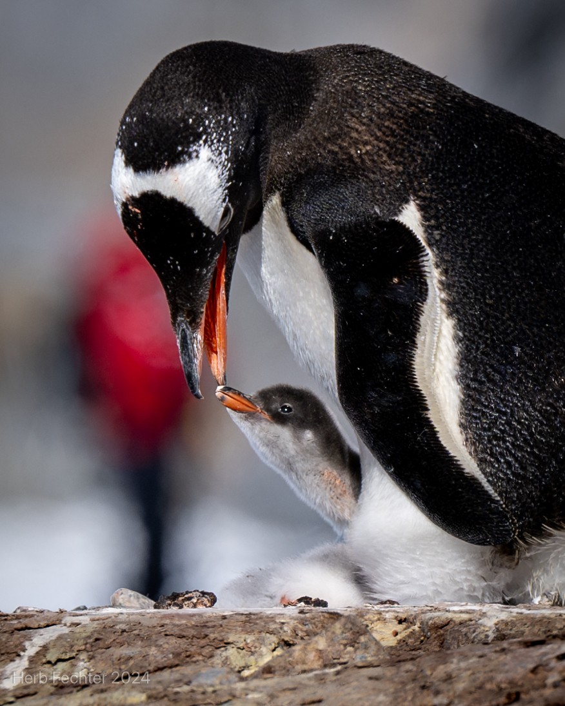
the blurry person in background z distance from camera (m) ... 4.8
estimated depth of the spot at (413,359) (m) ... 3.0
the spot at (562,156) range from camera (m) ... 3.2
